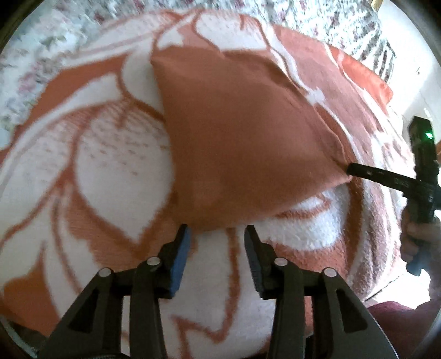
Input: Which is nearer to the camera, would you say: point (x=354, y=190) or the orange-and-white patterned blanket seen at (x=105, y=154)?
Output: The orange-and-white patterned blanket seen at (x=105, y=154), I think.
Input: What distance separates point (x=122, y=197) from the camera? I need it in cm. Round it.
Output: It's 16 centimeters away.
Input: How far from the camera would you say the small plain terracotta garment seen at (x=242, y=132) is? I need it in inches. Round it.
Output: 6 inches.
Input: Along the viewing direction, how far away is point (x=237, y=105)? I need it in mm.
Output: Looks like 175 millimeters.
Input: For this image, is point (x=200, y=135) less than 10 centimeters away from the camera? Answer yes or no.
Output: no
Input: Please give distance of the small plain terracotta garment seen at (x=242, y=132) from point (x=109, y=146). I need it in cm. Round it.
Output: Approximately 16 centimeters.
